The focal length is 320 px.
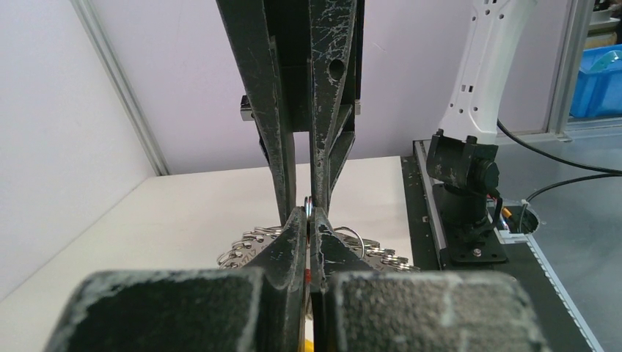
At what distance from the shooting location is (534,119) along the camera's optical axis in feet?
2.296

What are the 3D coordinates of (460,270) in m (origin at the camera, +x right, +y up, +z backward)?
(0.195, -0.122, -0.419)

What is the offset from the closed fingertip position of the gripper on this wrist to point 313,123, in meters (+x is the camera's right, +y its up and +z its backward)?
(0.002, 0.044, -0.002)

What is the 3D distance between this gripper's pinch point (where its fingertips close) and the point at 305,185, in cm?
53.7

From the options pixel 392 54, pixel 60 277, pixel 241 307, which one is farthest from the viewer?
pixel 392 54

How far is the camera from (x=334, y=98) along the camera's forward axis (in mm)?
150

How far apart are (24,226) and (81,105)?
0.287 metres

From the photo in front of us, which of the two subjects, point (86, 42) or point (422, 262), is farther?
point (86, 42)

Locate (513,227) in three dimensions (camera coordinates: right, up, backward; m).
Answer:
(0.301, -0.074, -0.473)

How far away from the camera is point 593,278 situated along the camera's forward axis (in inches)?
14.89

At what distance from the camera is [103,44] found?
2.504ft

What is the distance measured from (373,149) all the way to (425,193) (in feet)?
0.791

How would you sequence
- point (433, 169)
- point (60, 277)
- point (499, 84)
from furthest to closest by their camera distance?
1. point (60, 277)
2. point (433, 169)
3. point (499, 84)

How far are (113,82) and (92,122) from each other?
131mm

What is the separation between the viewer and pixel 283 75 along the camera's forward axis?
0.168 meters

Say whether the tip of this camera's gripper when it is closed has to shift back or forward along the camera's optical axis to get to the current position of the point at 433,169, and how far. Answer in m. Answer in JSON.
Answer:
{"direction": "forward", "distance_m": 0.302}

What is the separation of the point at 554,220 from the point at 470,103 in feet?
0.778

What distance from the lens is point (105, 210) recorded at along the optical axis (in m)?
0.755

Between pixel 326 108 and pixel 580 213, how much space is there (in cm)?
52.3

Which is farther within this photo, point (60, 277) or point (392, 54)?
point (392, 54)

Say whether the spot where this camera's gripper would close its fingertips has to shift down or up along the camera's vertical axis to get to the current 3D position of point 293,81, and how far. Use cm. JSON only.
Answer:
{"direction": "up", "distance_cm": 7.1}

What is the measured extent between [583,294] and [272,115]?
428 mm

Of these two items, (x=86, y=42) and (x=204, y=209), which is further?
(x=86, y=42)

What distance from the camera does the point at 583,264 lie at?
39.8cm

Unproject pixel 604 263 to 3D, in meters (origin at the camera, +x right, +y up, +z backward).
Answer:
(0.364, -0.107, -0.393)

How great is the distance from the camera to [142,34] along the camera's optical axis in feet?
2.483

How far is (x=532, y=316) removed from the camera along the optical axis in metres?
0.031
